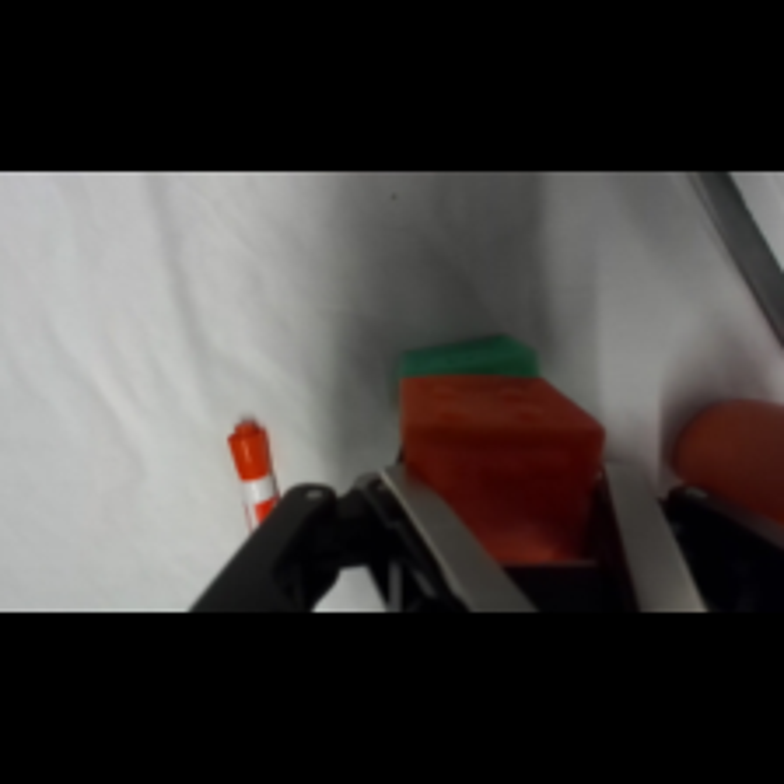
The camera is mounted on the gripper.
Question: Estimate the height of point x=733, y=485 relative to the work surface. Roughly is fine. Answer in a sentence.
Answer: It's 5 cm up.

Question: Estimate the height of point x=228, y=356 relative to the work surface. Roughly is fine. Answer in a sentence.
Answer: Its height is 0 cm.

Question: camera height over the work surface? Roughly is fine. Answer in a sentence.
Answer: It's 22 cm up.

